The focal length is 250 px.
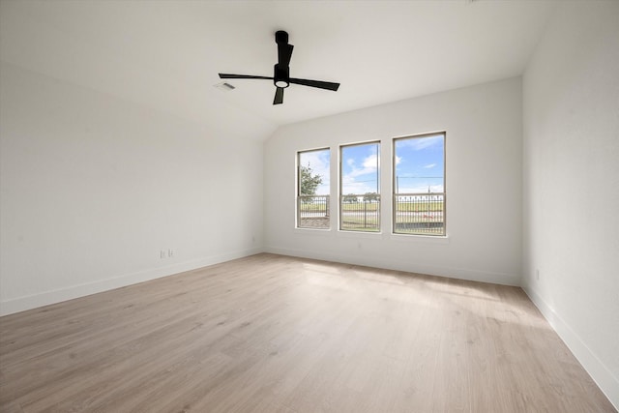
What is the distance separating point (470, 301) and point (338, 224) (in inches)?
105

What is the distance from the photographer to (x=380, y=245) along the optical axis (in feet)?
15.3

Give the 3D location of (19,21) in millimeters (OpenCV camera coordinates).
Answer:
(-2801, -1786, 2428)

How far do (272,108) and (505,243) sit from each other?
4.51 metres

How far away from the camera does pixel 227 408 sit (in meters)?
1.43

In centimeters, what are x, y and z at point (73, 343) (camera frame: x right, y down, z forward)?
(-202, 117, 214)

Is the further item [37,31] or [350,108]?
[350,108]

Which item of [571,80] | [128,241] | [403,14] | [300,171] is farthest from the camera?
[300,171]

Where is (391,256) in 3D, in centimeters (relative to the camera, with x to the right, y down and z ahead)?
(148, 91, 454)

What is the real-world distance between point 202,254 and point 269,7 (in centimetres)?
406

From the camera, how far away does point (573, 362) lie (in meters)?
1.85

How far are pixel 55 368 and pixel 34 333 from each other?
866 mm

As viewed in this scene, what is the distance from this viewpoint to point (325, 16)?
2463 mm

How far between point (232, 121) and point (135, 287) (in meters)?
3.33

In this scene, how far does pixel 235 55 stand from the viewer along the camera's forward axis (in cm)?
308

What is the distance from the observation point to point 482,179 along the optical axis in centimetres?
383

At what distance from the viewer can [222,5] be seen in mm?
2332

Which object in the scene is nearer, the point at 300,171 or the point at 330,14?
the point at 330,14

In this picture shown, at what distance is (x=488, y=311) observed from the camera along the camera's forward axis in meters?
2.74

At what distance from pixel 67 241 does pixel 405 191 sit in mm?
5022

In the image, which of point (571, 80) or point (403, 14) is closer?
point (571, 80)

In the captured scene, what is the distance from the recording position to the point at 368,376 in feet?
5.60

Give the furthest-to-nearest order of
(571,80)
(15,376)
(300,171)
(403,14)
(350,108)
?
1. (300,171)
2. (350,108)
3. (403,14)
4. (571,80)
5. (15,376)
